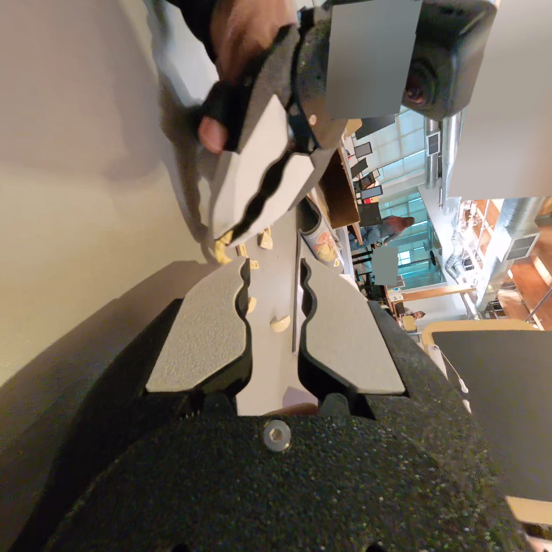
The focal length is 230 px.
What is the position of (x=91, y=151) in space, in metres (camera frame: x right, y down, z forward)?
(-0.093, -0.063, 0.117)

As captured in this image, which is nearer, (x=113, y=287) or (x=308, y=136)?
(x=113, y=287)

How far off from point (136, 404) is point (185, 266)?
10.5 cm

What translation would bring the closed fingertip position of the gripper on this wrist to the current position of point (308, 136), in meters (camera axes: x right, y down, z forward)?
(0.023, -0.090, 0.022)

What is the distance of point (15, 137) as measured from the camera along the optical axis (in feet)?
0.302

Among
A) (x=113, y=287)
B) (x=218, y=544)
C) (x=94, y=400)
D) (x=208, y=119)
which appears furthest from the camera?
(x=208, y=119)

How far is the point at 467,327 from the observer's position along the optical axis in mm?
540

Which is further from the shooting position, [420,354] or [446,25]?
[446,25]

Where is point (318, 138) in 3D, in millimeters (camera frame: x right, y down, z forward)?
(31, -100, 169)

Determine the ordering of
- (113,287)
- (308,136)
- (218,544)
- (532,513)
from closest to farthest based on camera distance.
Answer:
(218,544) < (113,287) < (308,136) < (532,513)

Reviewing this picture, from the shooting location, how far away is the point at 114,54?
142 mm

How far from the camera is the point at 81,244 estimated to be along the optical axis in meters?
0.104

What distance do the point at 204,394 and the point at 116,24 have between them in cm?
22.7

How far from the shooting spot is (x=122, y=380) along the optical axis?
63 millimetres

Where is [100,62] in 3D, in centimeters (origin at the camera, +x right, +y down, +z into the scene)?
(-10.1, -12.3, 13.3)

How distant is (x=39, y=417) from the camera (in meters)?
0.081

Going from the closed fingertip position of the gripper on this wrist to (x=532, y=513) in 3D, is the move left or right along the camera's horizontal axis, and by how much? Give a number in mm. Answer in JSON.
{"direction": "right", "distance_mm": 395}

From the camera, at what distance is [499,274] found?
4377 mm

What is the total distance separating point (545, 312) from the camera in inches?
160.60

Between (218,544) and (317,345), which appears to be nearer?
(218,544)

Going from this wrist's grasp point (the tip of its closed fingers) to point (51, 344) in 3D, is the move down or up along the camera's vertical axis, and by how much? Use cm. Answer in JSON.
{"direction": "down", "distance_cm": 3.6}

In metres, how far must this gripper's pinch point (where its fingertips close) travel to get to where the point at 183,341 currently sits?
0.081

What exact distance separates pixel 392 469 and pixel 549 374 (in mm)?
677

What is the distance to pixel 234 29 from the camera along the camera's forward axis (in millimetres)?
142

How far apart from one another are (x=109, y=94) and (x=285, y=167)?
0.111 meters

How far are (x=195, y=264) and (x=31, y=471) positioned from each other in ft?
0.375

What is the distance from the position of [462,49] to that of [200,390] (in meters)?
0.166
